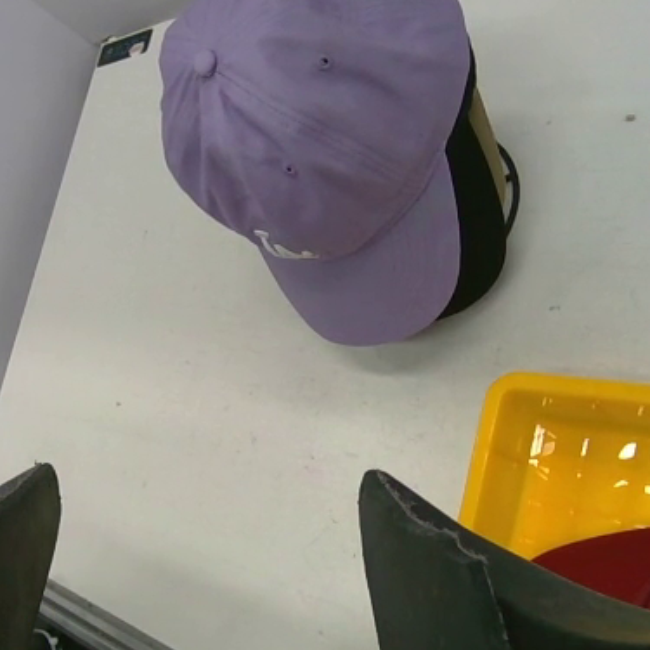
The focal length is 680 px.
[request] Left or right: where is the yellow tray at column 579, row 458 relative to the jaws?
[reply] Right.
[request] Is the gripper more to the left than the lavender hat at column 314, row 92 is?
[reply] Yep.
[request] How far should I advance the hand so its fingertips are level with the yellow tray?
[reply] Roughly 171mm.
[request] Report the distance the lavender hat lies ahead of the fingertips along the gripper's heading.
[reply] Roughly 272mm.
